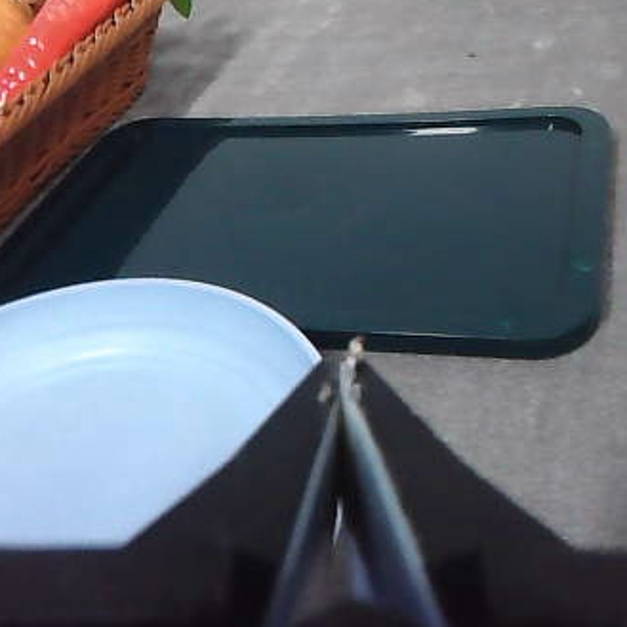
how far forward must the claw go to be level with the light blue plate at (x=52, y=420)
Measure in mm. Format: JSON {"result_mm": 147}
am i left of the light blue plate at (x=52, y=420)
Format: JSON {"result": false}
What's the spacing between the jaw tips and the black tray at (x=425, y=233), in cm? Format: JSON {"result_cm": 23.5}
